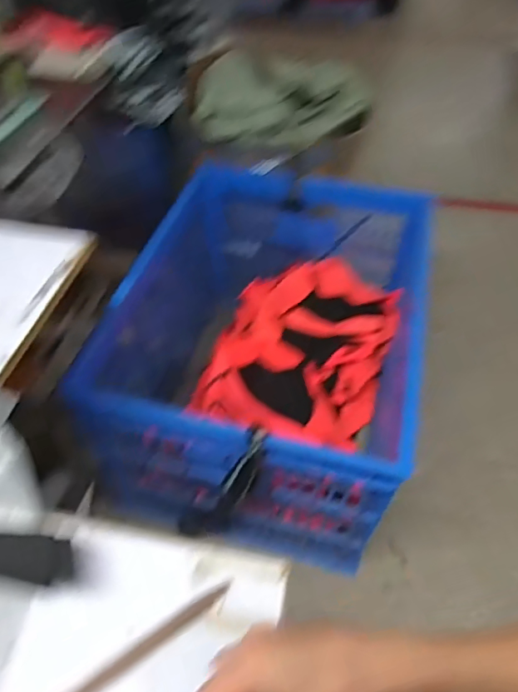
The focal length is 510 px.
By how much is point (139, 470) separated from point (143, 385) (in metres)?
0.236

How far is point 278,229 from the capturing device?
148.7 centimetres

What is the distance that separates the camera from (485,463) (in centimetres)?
130.6

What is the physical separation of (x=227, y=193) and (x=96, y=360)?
2.122 feet

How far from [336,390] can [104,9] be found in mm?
1156

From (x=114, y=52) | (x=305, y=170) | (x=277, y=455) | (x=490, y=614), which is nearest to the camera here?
(x=277, y=455)

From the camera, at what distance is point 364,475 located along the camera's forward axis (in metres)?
0.827

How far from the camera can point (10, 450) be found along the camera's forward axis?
0.460 meters

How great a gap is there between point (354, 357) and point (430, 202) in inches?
15.95

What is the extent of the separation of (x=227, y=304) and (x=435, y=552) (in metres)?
0.884

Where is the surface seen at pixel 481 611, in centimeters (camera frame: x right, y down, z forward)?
(49.0, 58.6, 113.2)

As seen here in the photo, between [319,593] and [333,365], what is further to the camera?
[333,365]

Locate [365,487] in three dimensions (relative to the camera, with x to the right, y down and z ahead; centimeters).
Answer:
(17.4, 23.2, 83.9)

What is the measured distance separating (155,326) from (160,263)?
0.154 meters

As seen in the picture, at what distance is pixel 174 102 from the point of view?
4.602ft

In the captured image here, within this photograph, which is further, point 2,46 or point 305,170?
point 305,170

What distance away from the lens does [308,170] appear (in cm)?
148.4

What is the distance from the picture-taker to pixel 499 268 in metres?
2.278

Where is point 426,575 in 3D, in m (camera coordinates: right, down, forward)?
(0.380, 0.523, 1.164)

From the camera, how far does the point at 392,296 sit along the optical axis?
1399mm

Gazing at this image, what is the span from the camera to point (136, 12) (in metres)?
1.365

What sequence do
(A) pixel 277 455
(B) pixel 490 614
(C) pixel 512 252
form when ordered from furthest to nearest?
(C) pixel 512 252, (B) pixel 490 614, (A) pixel 277 455

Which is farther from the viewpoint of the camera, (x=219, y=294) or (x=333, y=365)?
(x=219, y=294)
